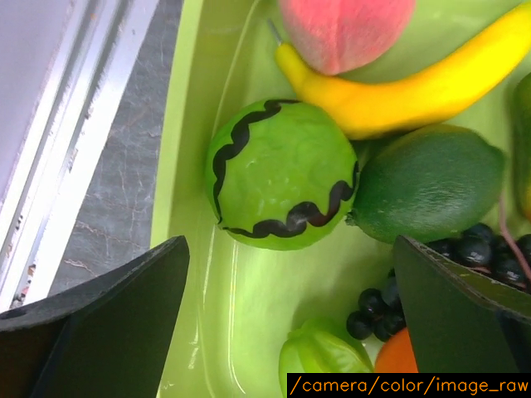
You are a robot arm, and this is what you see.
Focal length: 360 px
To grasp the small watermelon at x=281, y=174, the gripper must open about 7cm.
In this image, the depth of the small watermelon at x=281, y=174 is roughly 16cm.
